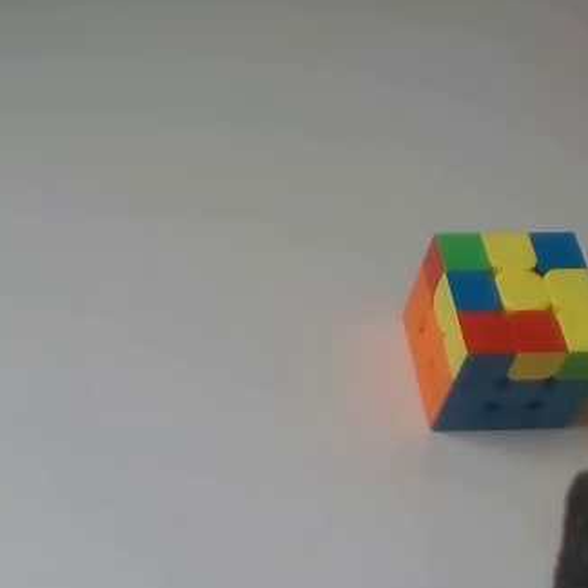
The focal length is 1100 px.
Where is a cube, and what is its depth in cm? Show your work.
Location: (510, 338)
Edge pixels: (509, 233), (509, 427)
Size in pixels = 427 - 233 = 194 px
Actual size ≈ 7.5 cm
Depth = focal length · actual size / size in pixels = 1100 · 7.5 / 194 = 42.5 cm
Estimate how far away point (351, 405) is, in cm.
43.4
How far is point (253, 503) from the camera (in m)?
0.40
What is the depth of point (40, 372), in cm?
42.9
